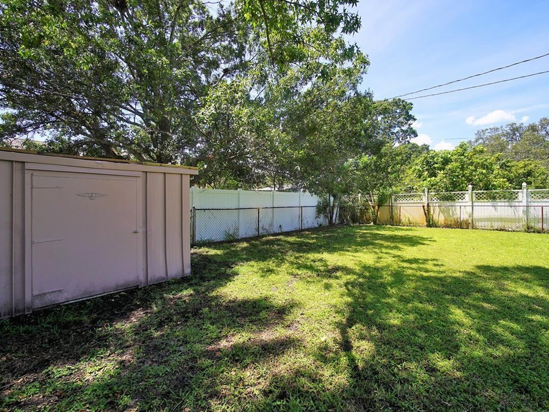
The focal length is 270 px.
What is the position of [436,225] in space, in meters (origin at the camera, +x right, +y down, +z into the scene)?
(7.24, 0.82, 11.58)

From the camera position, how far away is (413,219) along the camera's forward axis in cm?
1227

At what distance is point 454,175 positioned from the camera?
1167cm

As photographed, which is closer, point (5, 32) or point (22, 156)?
point (22, 156)

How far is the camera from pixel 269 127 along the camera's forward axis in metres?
7.09

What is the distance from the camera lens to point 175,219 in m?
4.71

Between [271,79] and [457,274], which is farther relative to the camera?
[271,79]

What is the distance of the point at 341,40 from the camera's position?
6.39 metres

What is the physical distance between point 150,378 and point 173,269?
262 cm

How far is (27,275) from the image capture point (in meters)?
3.36

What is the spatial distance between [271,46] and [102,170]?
3658mm

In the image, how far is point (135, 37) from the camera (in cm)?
613

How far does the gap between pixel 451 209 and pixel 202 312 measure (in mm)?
11418

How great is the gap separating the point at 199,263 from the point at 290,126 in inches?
179

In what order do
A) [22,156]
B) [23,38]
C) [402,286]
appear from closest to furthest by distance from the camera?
[22,156] → [402,286] → [23,38]

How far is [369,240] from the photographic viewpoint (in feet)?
28.4

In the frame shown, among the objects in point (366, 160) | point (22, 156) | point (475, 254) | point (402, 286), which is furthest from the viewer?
point (366, 160)

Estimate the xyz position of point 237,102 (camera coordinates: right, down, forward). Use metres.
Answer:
(-0.89, -2.60, 6.67)

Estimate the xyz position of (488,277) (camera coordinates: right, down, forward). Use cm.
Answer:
(374, 123, 452)

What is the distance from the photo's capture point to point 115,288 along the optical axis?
4.12 m

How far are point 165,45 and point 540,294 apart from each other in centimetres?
875

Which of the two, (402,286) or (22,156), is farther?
(402,286)

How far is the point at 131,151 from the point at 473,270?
28.1 ft
